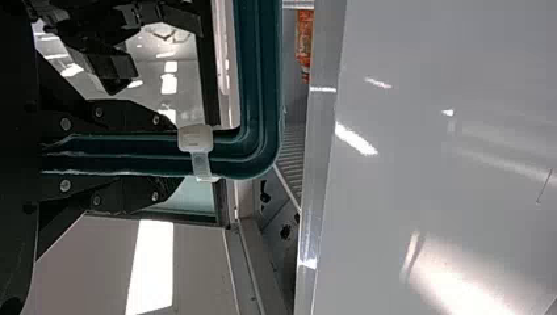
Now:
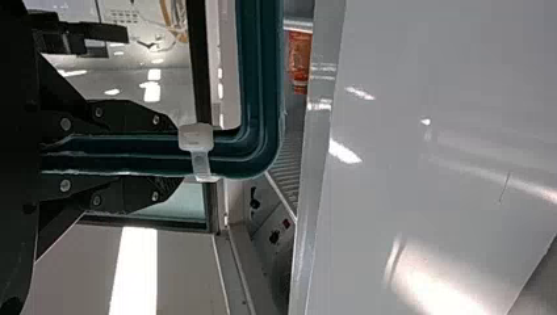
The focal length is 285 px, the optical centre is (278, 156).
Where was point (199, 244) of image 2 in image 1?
[211, 238]
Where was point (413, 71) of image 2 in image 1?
[434, 50]
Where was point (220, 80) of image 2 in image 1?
[227, 72]
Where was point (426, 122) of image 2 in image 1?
[448, 113]
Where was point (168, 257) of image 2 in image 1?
[183, 249]
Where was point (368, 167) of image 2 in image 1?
[380, 163]
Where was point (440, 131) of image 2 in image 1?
[466, 123]
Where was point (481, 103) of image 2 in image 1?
[516, 87]
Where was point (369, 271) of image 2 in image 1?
[382, 276]
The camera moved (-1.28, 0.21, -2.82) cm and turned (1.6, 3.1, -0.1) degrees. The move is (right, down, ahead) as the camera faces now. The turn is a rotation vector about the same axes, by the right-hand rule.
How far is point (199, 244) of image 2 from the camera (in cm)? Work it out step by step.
Same point in image 1: (211, 238)
Lens distortion: small
With the camera's turn undone = (211, 238) rotated by (-1.6, -3.1, 0.1) degrees = (194, 248)
Disparity in x = 194 − 199 = -5 px, too small to triangulate
Estimated depth ≈ 204.3 cm
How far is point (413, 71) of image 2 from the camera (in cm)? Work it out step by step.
Same point in image 1: (434, 50)
Lens distortion: small
With the camera's turn undone = (434, 50) rotated by (-1.6, -3.1, 0.1) degrees = (413, 62)
Disparity in y = 62 − 71 = -9 px, too small to triangulate
Estimated depth ≈ 21.8 cm
